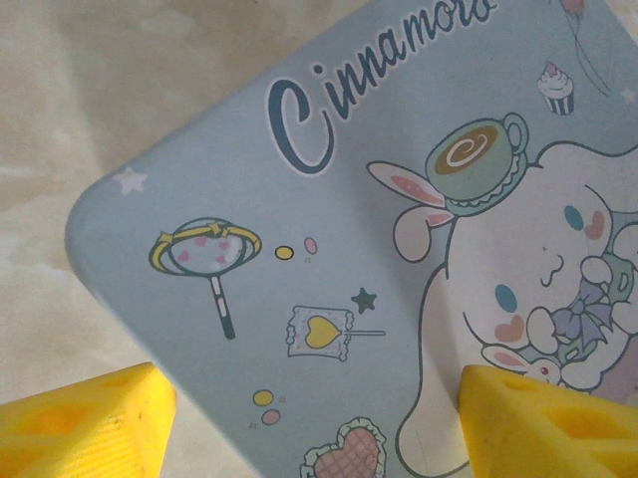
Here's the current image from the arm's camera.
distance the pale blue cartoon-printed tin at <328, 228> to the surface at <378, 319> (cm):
2.3
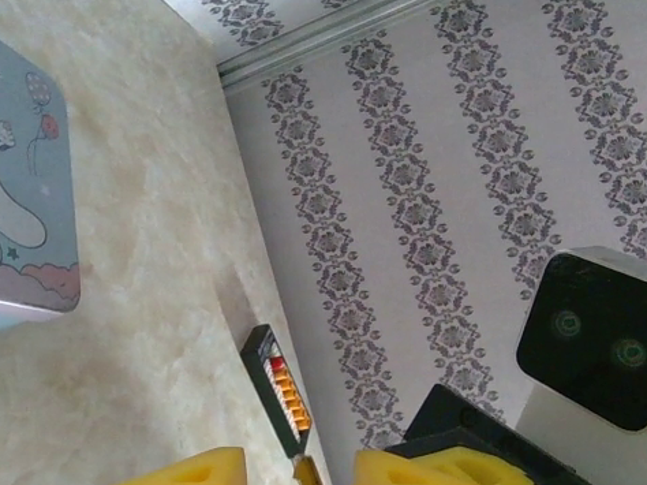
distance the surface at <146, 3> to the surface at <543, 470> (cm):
62.7
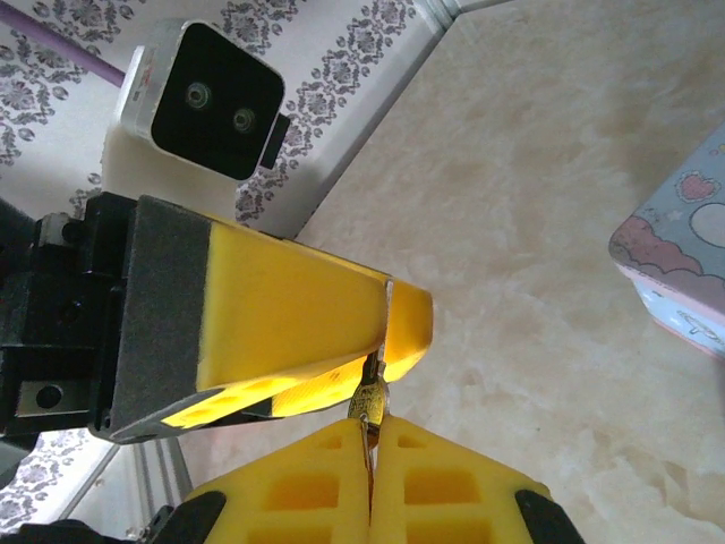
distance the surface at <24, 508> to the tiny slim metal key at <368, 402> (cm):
76.0
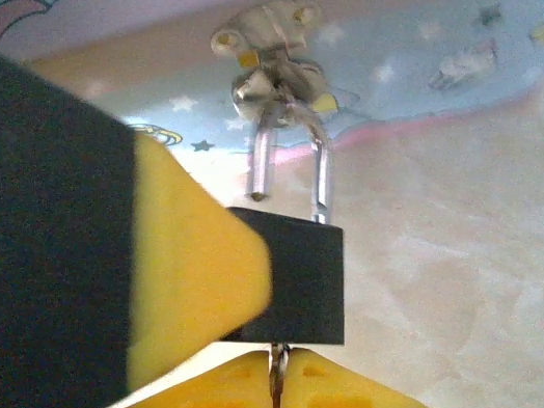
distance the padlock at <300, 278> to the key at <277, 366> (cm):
1.9
